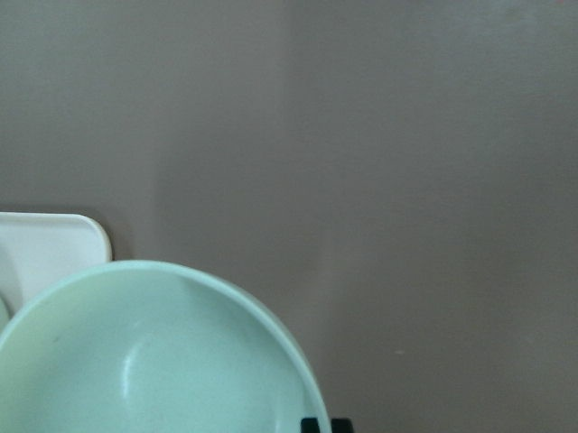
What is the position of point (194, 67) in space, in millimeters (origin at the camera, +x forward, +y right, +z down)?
(339, -78, -120)

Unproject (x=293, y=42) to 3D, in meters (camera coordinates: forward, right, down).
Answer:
(0.313, 0.002, -0.129)

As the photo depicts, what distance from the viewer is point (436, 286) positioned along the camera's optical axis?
0.27 m

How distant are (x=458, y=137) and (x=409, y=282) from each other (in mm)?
101

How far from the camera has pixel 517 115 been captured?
263mm

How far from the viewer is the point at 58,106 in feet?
1.26

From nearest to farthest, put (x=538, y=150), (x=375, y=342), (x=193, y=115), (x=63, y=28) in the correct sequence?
1. (x=538, y=150)
2. (x=375, y=342)
3. (x=193, y=115)
4. (x=63, y=28)

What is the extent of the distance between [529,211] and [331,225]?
0.13 metres

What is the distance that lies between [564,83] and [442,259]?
0.13m

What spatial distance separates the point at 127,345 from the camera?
0.20 m

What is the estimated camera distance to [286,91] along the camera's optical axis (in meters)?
0.31

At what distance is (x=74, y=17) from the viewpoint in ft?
1.25

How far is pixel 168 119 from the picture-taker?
0.34m

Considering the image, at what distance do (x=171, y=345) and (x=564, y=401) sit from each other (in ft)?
0.76

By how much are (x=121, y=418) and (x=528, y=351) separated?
234 mm

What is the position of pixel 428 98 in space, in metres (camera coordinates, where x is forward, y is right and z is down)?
(0.280, 0.093, -0.078)

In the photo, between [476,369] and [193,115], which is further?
[193,115]

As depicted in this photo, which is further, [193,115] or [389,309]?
[193,115]

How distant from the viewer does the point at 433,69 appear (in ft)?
0.92

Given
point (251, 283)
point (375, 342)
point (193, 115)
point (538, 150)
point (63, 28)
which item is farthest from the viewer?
point (63, 28)

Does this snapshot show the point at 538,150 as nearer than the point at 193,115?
Yes

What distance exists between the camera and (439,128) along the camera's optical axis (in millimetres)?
278

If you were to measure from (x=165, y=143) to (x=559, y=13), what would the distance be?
292 millimetres
